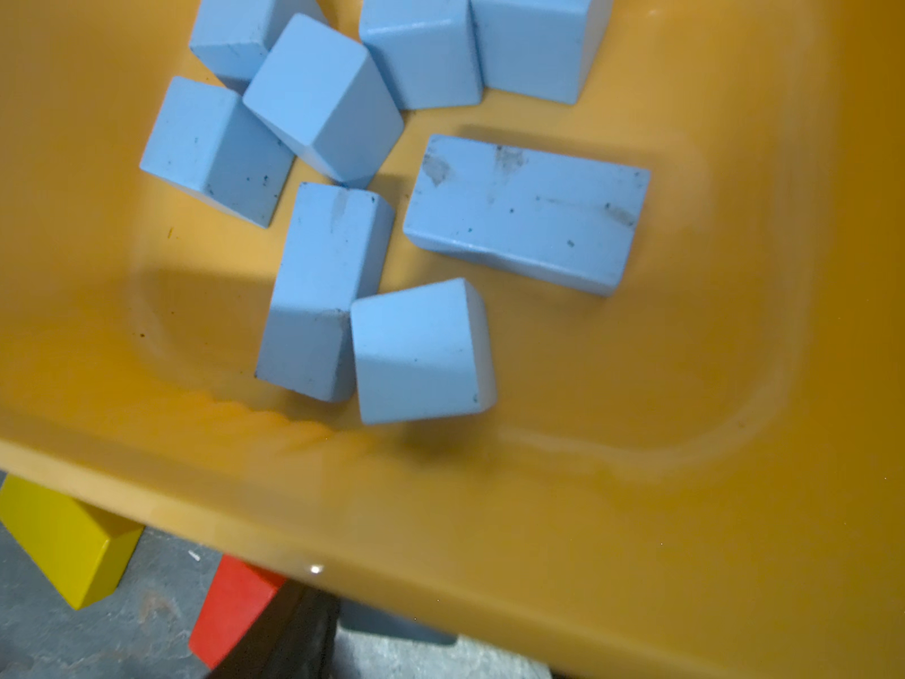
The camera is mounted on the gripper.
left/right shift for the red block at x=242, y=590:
Left: 5.2 cm
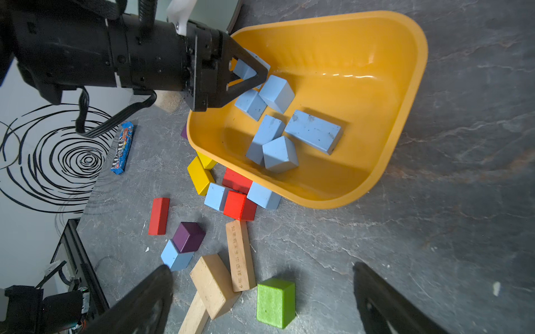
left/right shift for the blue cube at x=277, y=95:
Right: 1.8 cm
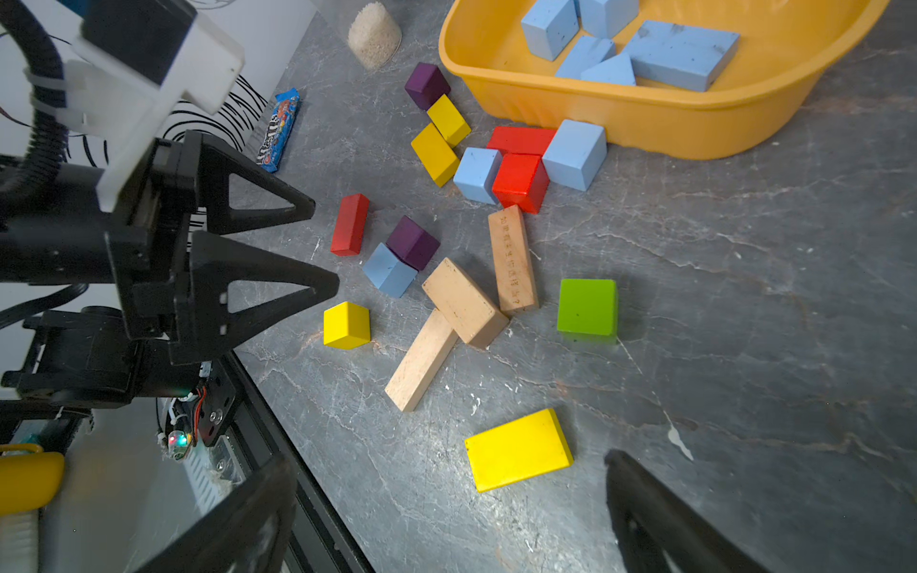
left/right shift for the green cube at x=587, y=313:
Right: 7.7 cm
